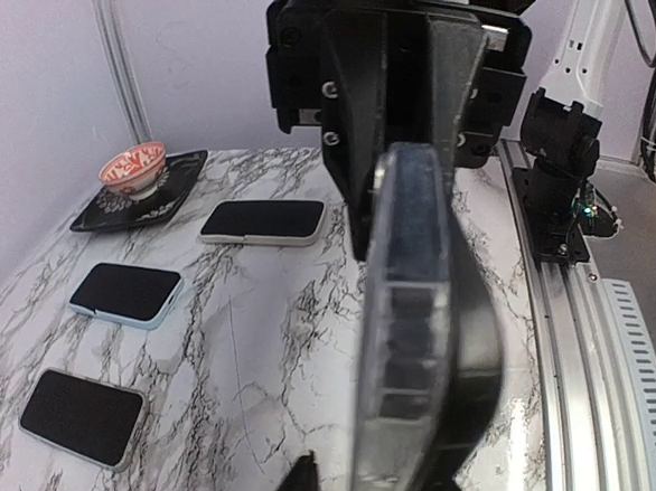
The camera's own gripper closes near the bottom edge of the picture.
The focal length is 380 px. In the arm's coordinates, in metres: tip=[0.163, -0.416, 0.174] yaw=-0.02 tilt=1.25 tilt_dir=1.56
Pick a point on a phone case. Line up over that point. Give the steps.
Phone case: at (132, 442)
Spot straight below the gripper: below the picture
Gap right in the picture ≈ -0.197 m
Gap up in the picture ≈ 0.056 m
Picture right, in the arm's axes = (cos(yaw), sin(yaw)) = (cos(-0.02), sin(-0.02)) = (1.000, -0.020)
Picture up, in the arm's axes = (-sin(yaw), cos(yaw)) = (0.020, 1.000)
Move = gap right * picture right + gap up * picture up = -0.197 * (1.000, -0.020) + 0.056 * (0.020, 1.000) = (-0.196, 0.060) m
Target = tip + move = (0.163, -0.416) + (-0.196, 0.060) = (-0.033, -0.356) m
Length of the move = sqrt((-0.196)^2 + 0.060^2) = 0.205 m
Lined up to begin with (within 0.02 m)? 0.205 >= 0.02, so no
